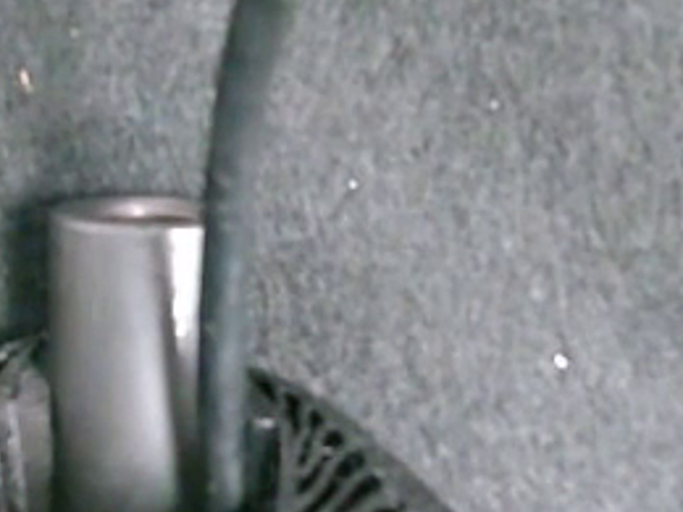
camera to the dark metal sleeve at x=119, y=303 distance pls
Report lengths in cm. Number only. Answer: 10.3
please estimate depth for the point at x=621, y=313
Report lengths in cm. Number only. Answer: 11.2
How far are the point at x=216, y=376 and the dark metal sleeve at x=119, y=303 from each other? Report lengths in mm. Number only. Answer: 11
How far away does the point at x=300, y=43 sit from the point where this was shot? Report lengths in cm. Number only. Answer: 10.9
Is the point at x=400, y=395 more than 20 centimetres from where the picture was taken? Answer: no
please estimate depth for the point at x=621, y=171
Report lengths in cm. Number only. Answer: 11.0
